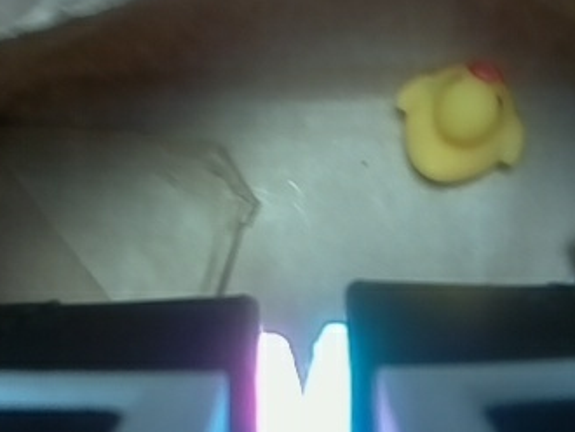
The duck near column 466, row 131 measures 3.3 cm across.
